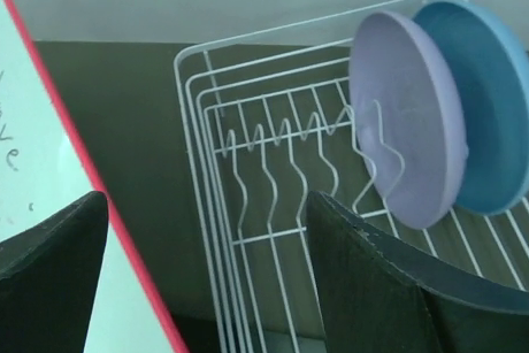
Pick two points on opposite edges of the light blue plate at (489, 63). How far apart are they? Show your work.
Physical size ≈ 16.3 cm
Edge pixels: (466, 2), (513, 205)
Apparent size = √((513 − 466)² + (205 − 2)²) = 208 px
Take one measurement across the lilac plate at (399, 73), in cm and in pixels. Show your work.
Physical size ≈ 18.0 cm
Edge pixels: (390, 12), (427, 226)
Apparent size = √((427 − 390)² + (226 − 12)²) = 217 px
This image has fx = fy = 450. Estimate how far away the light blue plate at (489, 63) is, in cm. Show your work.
Depth = focal length × physical size ÷ apparent size = 450 × 16.3 ÷ 208 = 35.3 cm
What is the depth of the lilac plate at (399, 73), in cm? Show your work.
Depth = focal length × physical size ÷ apparent size = 450 × 18.0 ÷ 217 = 37.3 cm
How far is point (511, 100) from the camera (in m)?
0.34
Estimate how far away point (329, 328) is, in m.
0.12
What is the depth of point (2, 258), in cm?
8.8
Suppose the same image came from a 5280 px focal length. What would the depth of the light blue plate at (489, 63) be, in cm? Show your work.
Depth = focal length × physical size ÷ apparent size = 5280 × 16.3 ÷ 208 = 413.8 cm
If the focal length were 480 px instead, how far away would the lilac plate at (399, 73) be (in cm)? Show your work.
Depth = focal length × physical size ÷ apparent size = 480 × 18.0 ÷ 217 = 39.8 cm
